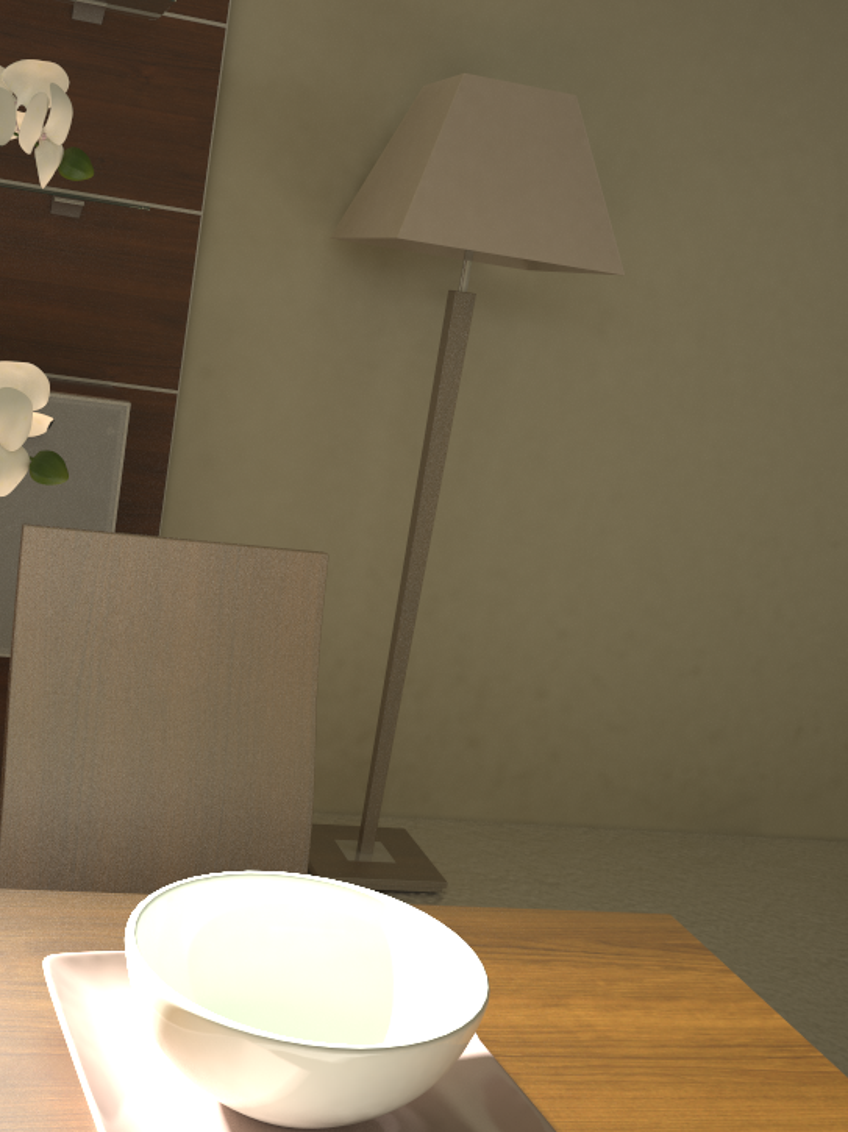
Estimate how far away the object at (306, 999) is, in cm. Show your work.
Endpoints: (128, 981), (487, 981)
Actual size ≈ 23.1 cm
Size in pixels = 487 − 128 = 359 px
Focal length ≈ 1380 px
Depth = focal length × actual size / size in pixels = 1380 × 23.1 / 359 = 88.8 cm
